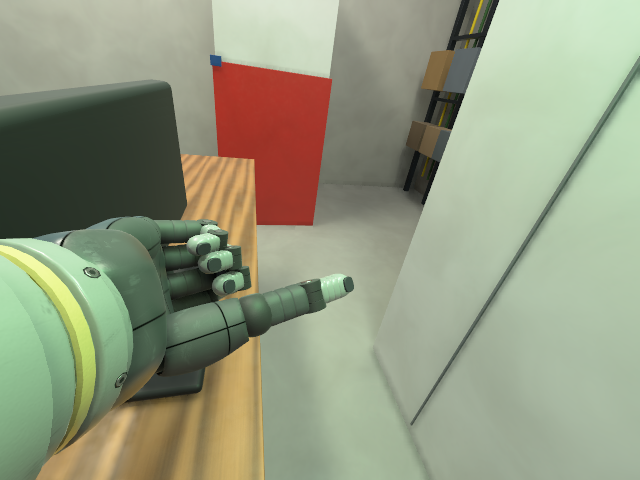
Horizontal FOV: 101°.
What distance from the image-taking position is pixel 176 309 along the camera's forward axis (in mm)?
178

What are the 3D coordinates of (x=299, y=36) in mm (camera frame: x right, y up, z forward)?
(-140, 1393, 1815)

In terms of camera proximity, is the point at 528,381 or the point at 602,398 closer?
the point at 602,398

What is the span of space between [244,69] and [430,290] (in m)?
1.85

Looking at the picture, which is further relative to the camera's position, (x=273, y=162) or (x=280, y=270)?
(x=273, y=162)

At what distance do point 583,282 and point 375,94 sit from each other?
329.5 cm

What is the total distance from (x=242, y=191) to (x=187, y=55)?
2.50m

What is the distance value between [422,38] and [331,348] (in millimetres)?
3490

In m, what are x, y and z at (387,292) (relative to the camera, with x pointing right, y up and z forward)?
(0.486, -0.378, 1.908)

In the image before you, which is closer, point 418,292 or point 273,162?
point 418,292

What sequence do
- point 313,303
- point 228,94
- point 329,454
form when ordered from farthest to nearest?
point 228,94, point 329,454, point 313,303

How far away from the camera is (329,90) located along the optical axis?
201.3 cm

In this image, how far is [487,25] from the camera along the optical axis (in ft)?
8.39

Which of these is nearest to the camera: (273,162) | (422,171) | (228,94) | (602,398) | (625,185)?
(625,185)

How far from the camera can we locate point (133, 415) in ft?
1.23

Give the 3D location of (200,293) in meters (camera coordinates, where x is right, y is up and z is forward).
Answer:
(-0.090, -0.040, 0.200)

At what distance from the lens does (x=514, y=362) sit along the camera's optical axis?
684 millimetres

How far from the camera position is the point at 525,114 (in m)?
0.66

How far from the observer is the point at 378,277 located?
6.710ft

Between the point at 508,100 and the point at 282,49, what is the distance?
1.66 meters

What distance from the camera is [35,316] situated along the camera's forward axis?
0.178ft

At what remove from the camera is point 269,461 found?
992mm

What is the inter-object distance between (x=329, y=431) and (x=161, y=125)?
4.024 feet
